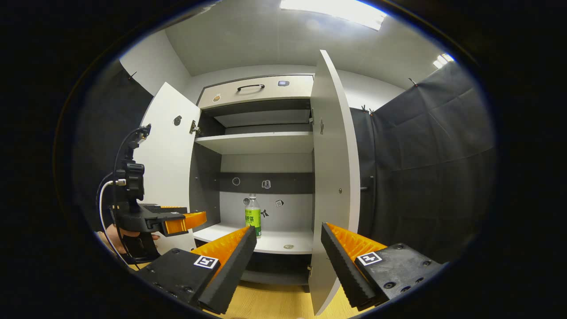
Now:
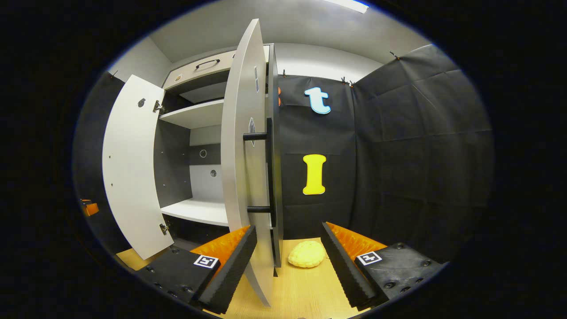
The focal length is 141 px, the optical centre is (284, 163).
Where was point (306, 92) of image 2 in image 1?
hidden
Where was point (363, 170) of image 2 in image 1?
[382, 196]
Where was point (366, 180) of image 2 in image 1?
[384, 206]
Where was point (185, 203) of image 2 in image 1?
[214, 227]
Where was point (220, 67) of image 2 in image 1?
[269, 95]
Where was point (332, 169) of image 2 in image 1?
hidden
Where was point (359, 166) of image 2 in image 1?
[378, 192]
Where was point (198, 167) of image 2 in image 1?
[229, 194]
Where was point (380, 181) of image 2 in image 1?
[398, 206]
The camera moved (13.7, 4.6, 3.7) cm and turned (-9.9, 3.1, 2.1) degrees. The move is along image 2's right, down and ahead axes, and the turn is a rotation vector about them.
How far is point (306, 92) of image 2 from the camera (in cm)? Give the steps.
Same point in image 1: hidden, so can't triangulate
Depth ≈ 94.4 cm
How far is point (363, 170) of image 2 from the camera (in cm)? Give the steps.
Same point in image 1: (382, 196)
Lens distortion: too large to triangulate
Depth ≈ 88.9 cm
